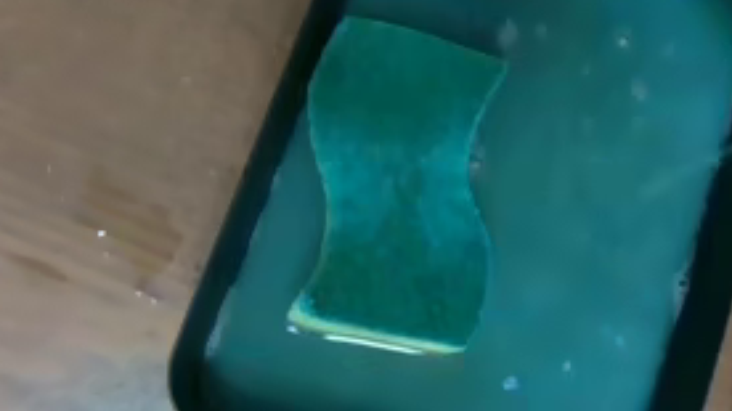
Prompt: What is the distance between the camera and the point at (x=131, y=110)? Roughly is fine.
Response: 345 mm

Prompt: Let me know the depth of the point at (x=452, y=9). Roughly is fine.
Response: 354 mm

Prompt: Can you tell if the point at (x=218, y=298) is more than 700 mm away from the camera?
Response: No

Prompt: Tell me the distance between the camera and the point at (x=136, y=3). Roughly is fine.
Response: 351 mm

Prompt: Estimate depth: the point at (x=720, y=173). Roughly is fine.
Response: 352 mm

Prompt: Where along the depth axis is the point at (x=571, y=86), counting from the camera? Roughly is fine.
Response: 354 mm

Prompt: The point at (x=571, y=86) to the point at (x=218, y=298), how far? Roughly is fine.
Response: 164 mm

